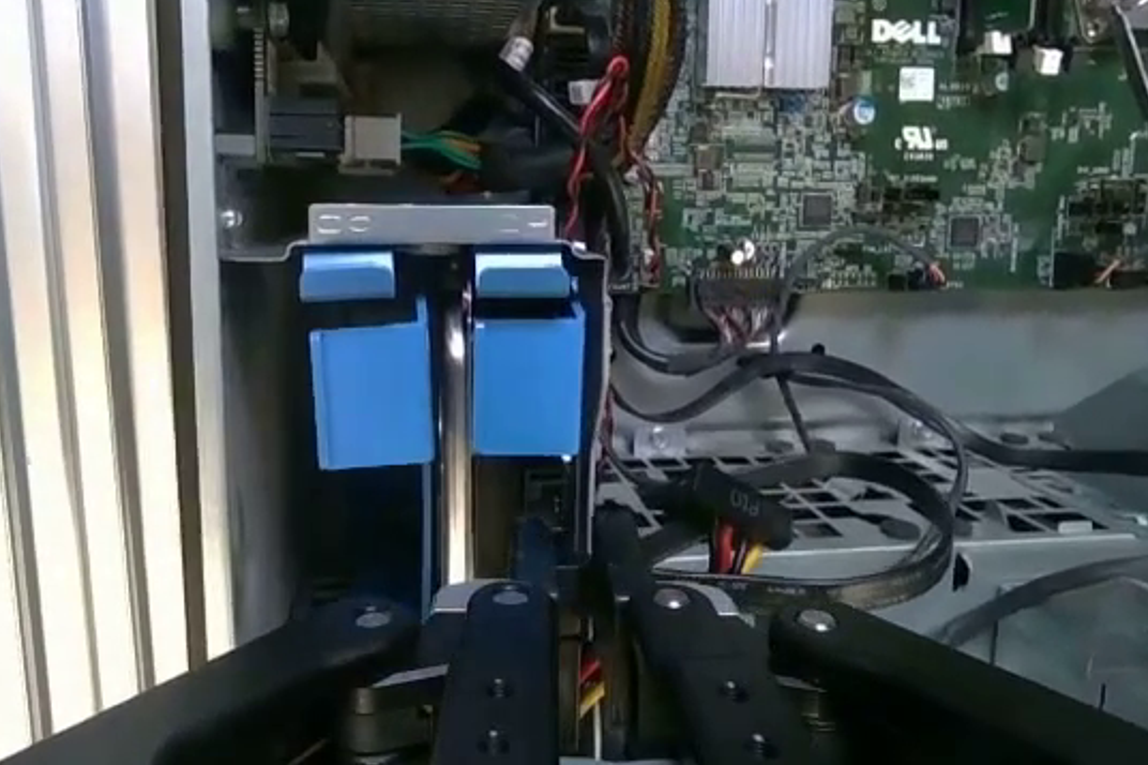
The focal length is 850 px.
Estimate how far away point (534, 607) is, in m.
0.11
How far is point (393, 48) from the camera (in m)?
0.27
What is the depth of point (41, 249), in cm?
30.0
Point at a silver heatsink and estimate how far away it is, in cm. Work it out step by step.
Pixel: (769, 5)
Edges: (703, 23), (832, 23)
Apparent size = 832 - 703 = 129 px
Physical size ≈ 4.5 cm
Distance = focal length · physical size / apparent size = 850 · 4.5 / 129 = 29.7 cm
